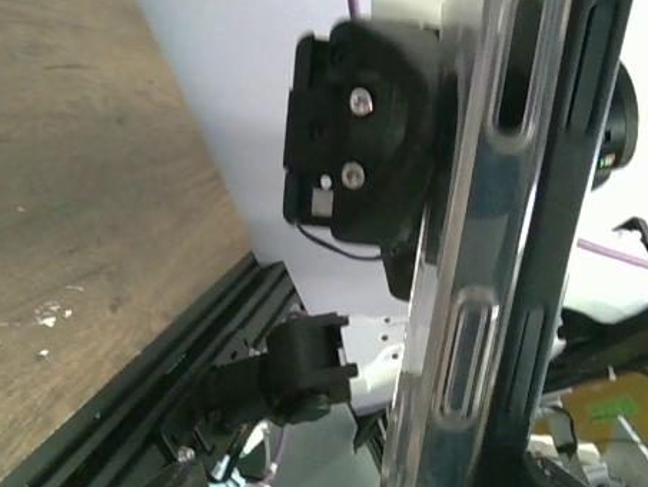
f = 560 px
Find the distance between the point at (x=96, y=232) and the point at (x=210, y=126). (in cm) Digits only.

34.2

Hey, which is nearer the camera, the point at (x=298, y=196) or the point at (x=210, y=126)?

point at (x=298, y=196)

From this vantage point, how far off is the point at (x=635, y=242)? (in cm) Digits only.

42.2

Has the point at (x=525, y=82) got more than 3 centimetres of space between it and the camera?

Yep.

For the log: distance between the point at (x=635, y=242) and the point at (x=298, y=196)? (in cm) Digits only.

33.7

